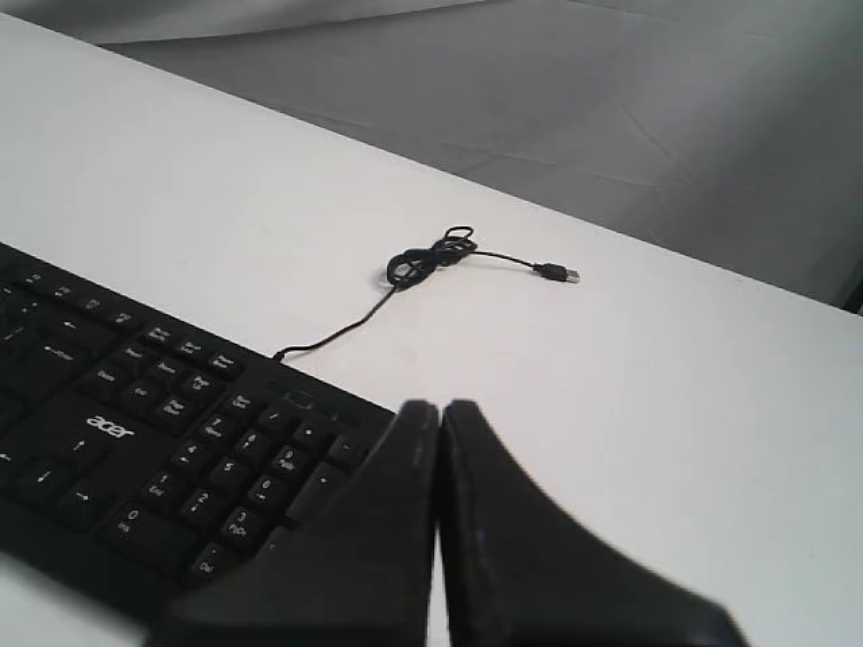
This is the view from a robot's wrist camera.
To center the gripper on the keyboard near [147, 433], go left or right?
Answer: Left.
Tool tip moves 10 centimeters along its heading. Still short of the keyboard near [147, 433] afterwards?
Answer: Yes.
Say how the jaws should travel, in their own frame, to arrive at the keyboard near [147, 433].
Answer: 12.7 centimeters left, 8.9 centimeters down, 16.1 centimeters forward.
